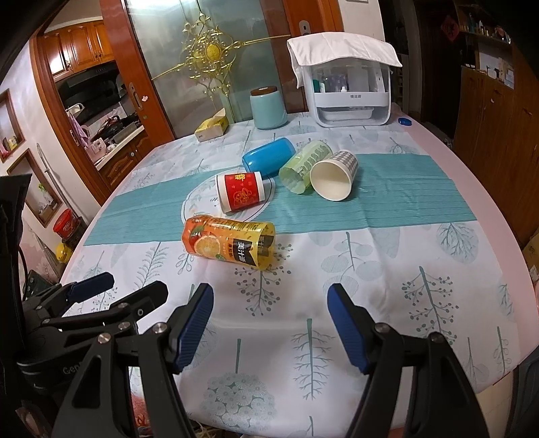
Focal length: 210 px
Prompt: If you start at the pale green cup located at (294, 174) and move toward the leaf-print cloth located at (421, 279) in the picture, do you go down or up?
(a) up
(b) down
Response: (b)

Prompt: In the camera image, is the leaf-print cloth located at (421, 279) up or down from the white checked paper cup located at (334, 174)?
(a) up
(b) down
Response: (b)

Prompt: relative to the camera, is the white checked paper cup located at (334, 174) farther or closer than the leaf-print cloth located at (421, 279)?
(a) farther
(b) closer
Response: (a)

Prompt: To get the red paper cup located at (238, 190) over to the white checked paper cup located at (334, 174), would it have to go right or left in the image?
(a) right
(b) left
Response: (a)

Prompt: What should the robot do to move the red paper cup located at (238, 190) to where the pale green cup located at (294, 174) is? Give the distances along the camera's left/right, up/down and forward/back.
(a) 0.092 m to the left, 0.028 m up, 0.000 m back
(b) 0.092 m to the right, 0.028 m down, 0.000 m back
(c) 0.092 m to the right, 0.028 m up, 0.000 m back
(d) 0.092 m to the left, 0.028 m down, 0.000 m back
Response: (c)

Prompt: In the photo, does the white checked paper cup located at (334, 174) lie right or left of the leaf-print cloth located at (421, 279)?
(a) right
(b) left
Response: (b)

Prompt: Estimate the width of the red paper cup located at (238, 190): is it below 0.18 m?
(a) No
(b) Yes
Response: (b)

